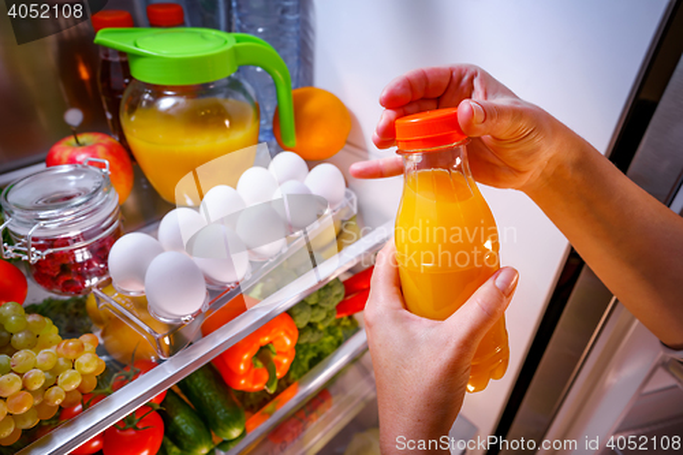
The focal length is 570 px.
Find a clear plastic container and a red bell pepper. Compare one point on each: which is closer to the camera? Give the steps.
Clear plastic container: at (447, 232), depth ≈ 37.5 cm
Red bell pepper: at (260, 357), depth ≈ 56.2 cm
Compare the depths: 37.5 < 56.2
Closer: clear plastic container
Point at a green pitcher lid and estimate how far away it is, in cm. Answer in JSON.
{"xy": [201, 60], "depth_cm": 48.8}
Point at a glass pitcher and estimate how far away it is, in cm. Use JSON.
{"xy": [193, 100], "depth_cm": 52.2}
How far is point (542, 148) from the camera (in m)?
0.425
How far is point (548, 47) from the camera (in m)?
0.458
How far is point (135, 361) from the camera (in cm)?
45.4
